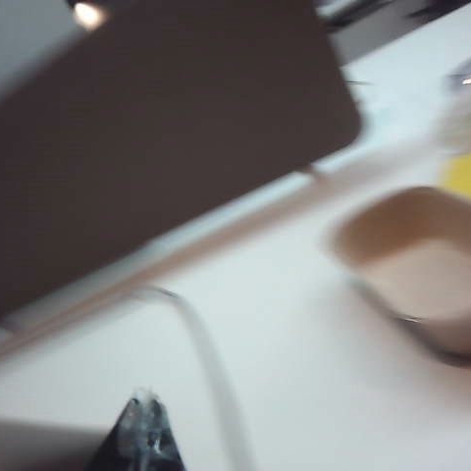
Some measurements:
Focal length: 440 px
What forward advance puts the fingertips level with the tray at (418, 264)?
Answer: 0.249 m
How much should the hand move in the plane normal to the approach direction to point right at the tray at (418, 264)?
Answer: 0.201 m to the right, 0.136 m down
